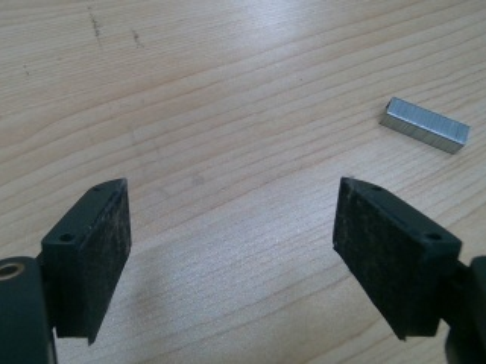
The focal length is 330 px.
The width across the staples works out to 0.6 in.
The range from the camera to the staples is 5.9 in.
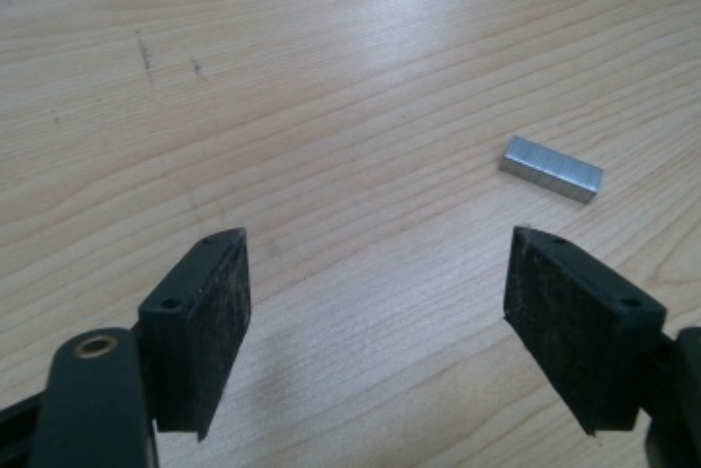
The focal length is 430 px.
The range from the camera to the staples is 6.3 in.
